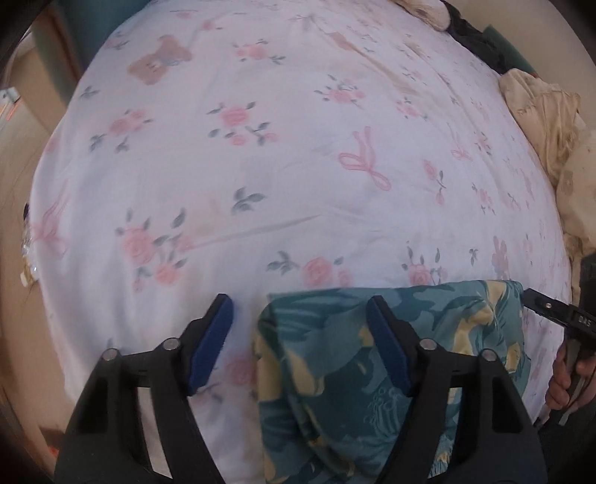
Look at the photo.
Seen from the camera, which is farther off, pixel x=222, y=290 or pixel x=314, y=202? pixel x=314, y=202
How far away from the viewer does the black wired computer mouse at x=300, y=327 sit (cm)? not in frame
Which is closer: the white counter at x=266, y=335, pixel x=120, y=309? not found
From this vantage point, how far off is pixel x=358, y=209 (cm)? 15.6
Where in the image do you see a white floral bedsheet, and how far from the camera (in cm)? x=260, y=167, 14.4 cm
